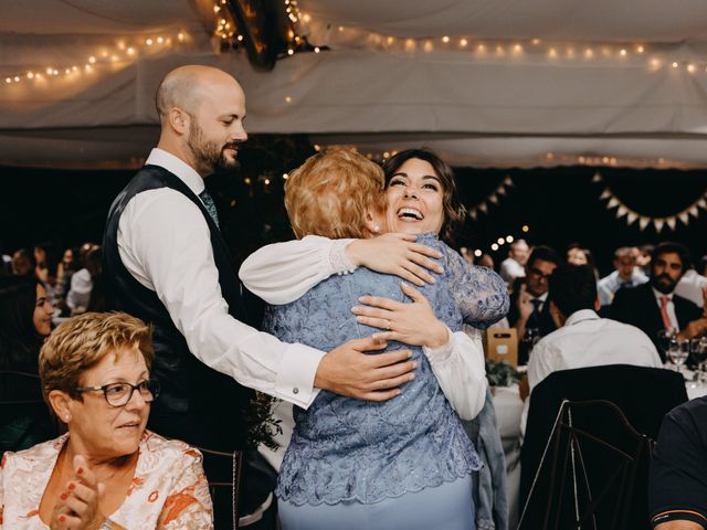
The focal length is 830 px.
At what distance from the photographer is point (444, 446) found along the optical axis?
5.80ft

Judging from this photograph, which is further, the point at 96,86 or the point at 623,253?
the point at 623,253

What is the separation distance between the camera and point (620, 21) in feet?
10.3

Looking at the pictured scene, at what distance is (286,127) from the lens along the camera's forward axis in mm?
3537

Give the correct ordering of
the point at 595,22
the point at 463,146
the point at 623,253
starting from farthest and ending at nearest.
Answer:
1. the point at 623,253
2. the point at 463,146
3. the point at 595,22

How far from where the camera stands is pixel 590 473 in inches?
119

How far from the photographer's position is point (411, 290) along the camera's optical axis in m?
1.72

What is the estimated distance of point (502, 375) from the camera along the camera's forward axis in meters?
3.83

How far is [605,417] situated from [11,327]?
2.31 metres

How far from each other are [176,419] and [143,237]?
0.46 m

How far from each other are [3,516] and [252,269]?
70 cm

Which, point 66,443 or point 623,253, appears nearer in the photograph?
point 66,443

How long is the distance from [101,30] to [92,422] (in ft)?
6.88

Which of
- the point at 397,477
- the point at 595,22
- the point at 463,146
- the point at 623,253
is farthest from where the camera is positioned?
the point at 623,253

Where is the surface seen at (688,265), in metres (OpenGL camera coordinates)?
(2.43, 0.00, -5.98)

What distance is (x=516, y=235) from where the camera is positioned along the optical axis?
40.3ft

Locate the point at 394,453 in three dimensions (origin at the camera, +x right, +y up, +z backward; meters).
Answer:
(0.09, -0.39, -1.71)

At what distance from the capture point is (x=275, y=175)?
4523 millimetres

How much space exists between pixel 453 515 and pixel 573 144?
10.5ft

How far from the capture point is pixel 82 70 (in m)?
3.50

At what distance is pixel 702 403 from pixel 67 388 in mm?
1305

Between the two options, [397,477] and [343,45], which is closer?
[397,477]

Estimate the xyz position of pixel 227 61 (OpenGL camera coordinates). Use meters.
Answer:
(-0.54, 0.87, -3.54)
